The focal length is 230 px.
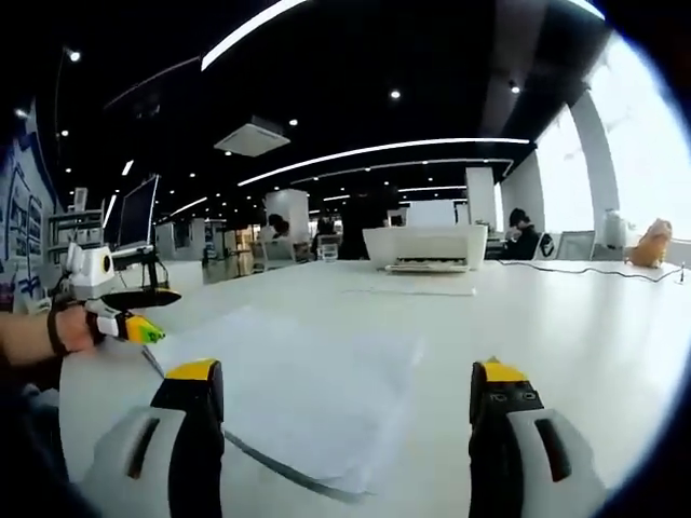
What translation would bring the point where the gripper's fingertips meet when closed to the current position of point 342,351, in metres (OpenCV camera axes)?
(-0.015, 0.041, 0.107)

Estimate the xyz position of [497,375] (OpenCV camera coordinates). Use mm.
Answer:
(68, 50, 76)

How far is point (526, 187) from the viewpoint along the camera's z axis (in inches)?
146.01

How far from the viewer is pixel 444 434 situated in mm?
102

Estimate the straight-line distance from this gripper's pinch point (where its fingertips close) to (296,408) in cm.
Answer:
7.2

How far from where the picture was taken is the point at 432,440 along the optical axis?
9.9 centimetres

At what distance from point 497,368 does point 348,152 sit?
4696 mm

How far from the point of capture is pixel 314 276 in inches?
29.80

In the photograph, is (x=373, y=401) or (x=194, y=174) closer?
(x=373, y=401)

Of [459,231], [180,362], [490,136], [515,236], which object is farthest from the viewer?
[490,136]

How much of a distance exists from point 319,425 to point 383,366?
9.3 cm

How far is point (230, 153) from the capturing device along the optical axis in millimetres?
3328

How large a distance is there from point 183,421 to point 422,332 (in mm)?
267

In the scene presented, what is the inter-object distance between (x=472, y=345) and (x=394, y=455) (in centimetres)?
16.3

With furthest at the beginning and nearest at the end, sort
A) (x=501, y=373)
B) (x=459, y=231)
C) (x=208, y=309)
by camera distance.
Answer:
(x=459, y=231)
(x=208, y=309)
(x=501, y=373)

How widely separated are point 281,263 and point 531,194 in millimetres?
5075

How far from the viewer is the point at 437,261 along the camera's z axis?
0.74m

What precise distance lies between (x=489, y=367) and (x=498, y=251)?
2.97 meters

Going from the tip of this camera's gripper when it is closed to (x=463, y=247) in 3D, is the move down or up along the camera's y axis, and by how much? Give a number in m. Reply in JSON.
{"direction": "up", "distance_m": 0.105}

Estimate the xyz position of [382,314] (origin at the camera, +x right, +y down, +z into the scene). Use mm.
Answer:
(57, 81, 347)

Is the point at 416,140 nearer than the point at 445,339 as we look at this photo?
No

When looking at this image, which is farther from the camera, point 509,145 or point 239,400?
point 509,145

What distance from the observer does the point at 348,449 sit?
0.331ft

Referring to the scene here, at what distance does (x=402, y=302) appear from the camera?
405mm

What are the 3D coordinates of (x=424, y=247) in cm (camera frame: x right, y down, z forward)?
(26.9, -5.1, 74.6)

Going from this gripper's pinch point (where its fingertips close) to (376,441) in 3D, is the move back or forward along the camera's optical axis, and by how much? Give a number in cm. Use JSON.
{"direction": "back", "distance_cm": 2.2}

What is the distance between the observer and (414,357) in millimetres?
207
